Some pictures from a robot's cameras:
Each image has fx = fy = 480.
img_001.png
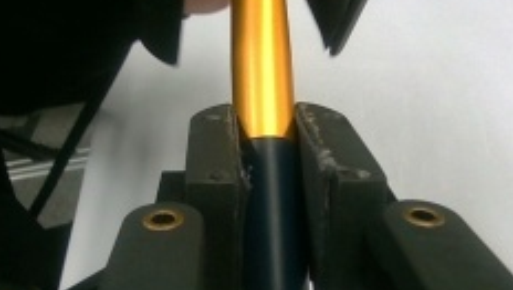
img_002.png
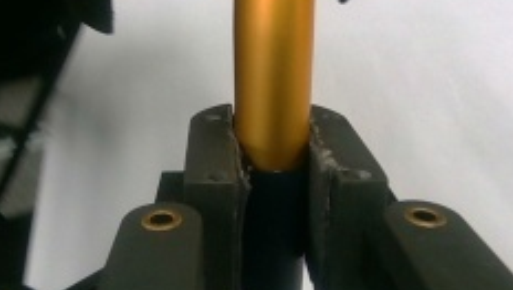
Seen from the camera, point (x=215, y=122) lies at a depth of 10.3 cm.
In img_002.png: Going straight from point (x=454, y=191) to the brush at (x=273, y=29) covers 19.9 cm.
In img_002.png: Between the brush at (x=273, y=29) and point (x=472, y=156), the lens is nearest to the brush at (x=273, y=29).
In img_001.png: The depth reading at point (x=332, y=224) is 8.1 cm.
